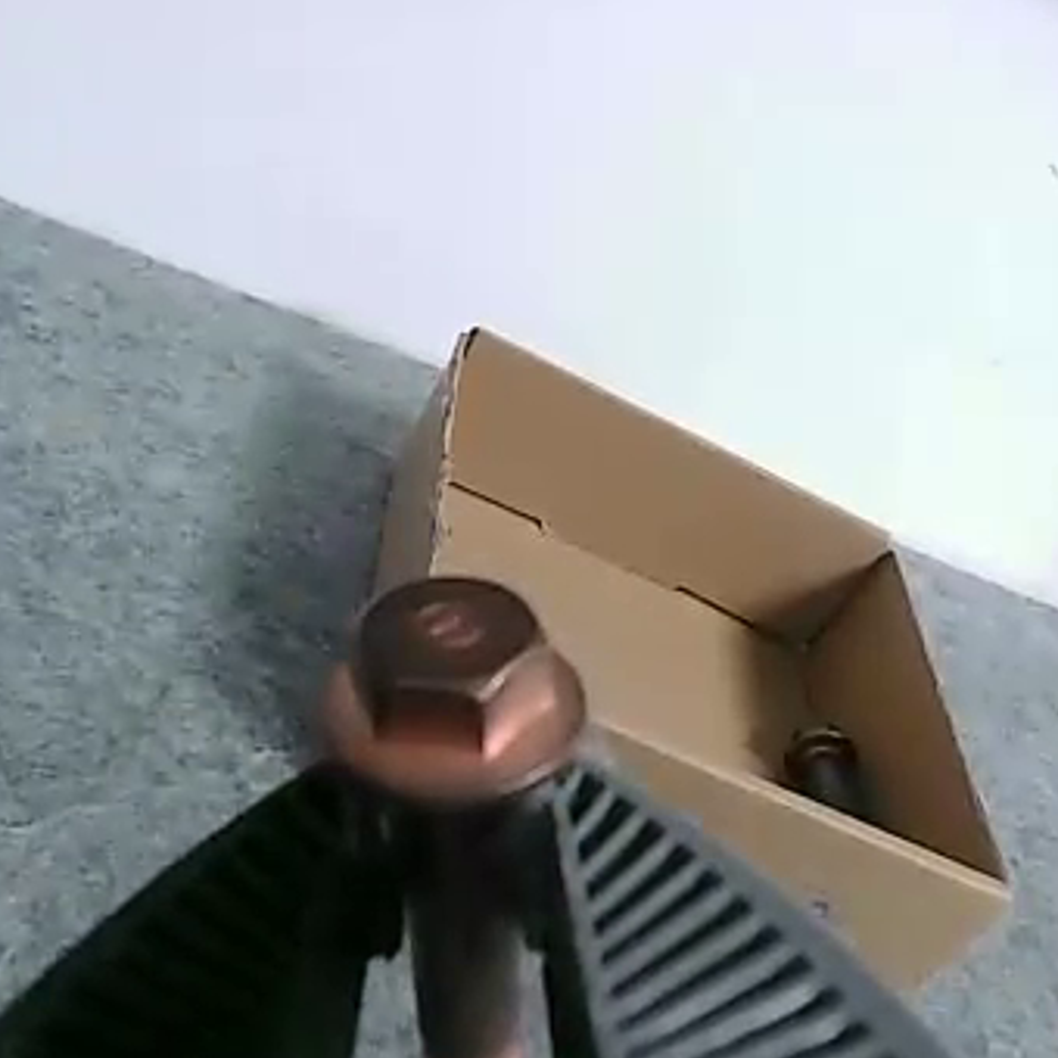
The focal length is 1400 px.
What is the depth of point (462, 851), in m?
0.114
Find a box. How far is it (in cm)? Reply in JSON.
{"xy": [729, 611], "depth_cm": 46.2}
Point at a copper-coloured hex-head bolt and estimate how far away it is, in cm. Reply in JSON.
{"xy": [452, 704], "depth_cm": 10.9}
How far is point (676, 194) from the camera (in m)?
0.485
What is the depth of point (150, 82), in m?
0.436
